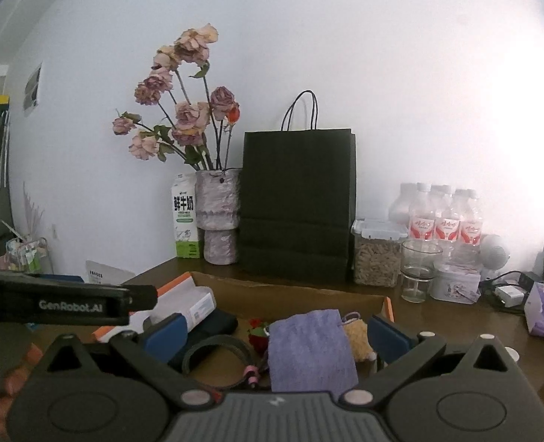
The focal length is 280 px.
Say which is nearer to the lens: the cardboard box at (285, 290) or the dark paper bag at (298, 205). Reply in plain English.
Out of the cardboard box at (285, 290) and the dark paper bag at (298, 205), closest to the camera is the cardboard box.
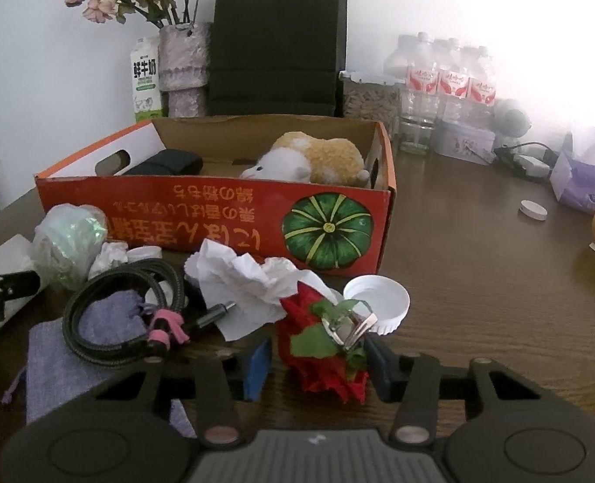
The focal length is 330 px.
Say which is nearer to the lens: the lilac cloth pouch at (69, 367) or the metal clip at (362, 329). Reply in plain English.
Out of the lilac cloth pouch at (69, 367) and the metal clip at (362, 329), closest to the camera is the metal clip.
